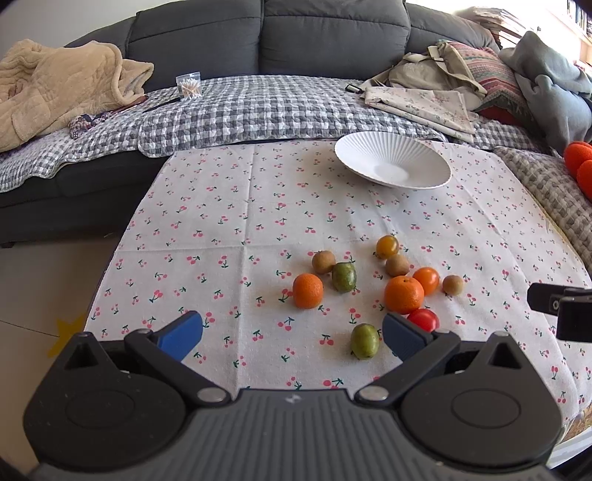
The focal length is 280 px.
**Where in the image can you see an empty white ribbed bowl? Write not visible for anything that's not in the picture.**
(x=393, y=165)

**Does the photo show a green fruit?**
yes

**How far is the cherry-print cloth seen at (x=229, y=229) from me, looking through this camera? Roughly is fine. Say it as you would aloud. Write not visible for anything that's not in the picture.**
thirty-seven centimetres

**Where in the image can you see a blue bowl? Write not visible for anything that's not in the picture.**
not visible

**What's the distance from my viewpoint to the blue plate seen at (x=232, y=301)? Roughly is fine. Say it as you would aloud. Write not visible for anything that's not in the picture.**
not visible

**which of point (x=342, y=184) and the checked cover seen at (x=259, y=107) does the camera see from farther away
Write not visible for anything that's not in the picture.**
the checked cover seen at (x=259, y=107)

